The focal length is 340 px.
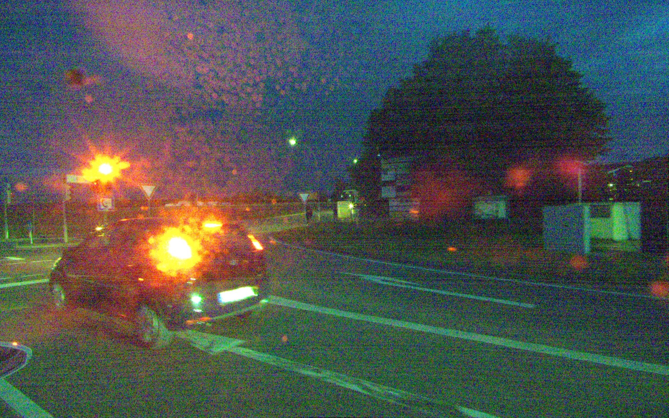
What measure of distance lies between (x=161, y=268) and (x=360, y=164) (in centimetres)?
2706

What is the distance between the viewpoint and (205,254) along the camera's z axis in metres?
4.03

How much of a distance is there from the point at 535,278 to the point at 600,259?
12.4ft

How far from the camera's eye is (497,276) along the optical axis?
854 cm

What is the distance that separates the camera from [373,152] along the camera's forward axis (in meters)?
28.9

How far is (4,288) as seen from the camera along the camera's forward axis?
23.4 ft

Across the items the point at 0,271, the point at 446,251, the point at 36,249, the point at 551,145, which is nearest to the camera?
the point at 0,271

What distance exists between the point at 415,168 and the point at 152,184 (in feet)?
51.5

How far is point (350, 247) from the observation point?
47.2ft

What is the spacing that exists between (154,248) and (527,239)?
57.3ft

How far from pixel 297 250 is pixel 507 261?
794 cm

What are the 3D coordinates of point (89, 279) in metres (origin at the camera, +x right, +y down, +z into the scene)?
(-3.38, 0.85, 4.71)

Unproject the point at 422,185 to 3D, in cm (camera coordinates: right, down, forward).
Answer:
(569, -186, 2232)

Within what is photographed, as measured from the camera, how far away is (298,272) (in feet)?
30.0

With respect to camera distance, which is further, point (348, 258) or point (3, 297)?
point (348, 258)

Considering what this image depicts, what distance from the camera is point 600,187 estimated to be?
30.7 m

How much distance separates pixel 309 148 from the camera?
31.8m

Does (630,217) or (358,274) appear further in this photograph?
(630,217)

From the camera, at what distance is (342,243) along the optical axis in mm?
15633

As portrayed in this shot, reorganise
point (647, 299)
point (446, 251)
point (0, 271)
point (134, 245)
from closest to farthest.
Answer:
point (134, 245) < point (647, 299) < point (0, 271) < point (446, 251)

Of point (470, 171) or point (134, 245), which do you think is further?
point (470, 171)

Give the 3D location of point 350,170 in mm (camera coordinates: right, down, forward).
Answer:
(1299, -3790, 29809)

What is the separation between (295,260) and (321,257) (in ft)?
3.23
